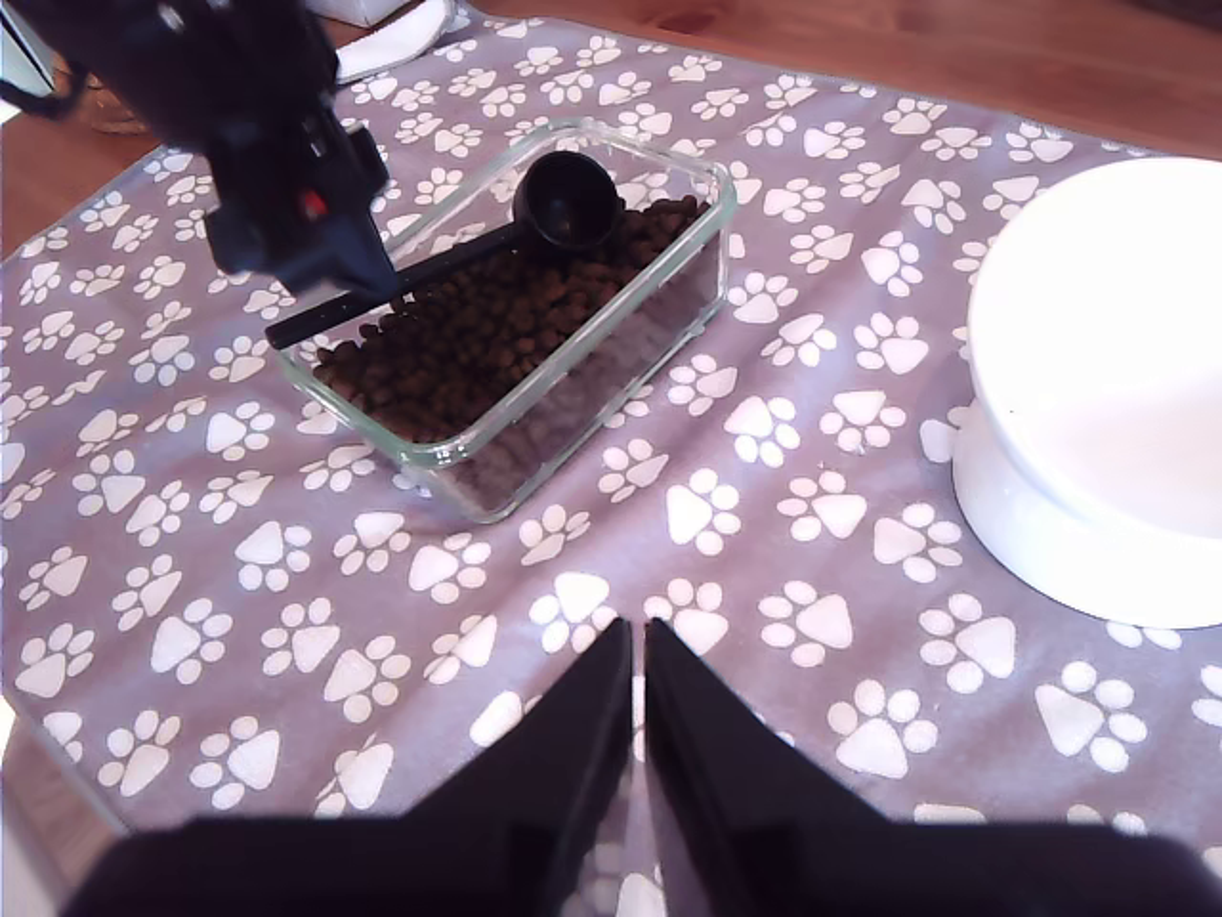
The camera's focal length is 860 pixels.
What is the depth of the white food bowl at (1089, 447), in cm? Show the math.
Actual size: about 14.3 cm
Edges: (1087, 172), (1087, 612)
Size in the image = 612 - 172 = 440 px
Depth = focal length * actual size / size in the image = 860 * 14.3 / 440 = 27.9 cm
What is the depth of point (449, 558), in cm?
35.0
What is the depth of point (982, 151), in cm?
43.5
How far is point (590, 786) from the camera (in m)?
0.086
